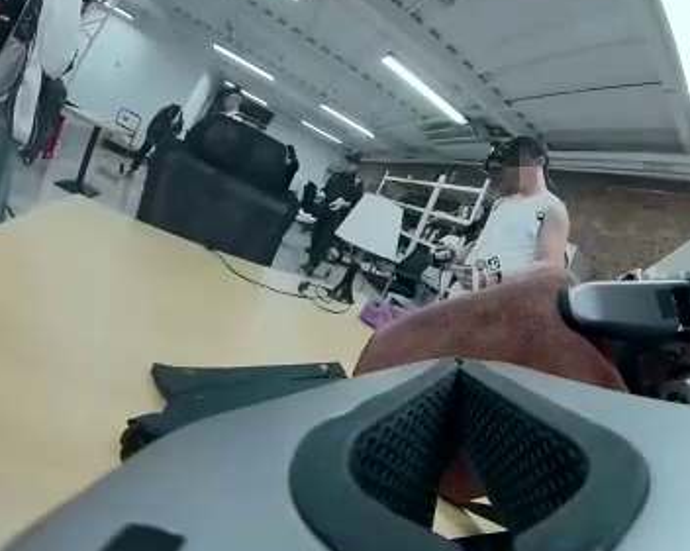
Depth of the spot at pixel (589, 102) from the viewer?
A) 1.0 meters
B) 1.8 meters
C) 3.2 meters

B) 1.8 meters

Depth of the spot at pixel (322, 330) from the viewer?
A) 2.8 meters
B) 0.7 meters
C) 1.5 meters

B) 0.7 meters

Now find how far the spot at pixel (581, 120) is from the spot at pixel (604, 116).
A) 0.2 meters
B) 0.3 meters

B) 0.3 meters

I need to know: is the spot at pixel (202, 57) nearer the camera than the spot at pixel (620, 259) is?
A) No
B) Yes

A) No

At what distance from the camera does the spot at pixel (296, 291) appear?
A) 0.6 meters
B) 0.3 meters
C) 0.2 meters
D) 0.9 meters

D) 0.9 meters

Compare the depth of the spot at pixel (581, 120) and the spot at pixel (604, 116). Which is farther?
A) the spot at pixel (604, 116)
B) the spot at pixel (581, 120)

B) the spot at pixel (581, 120)

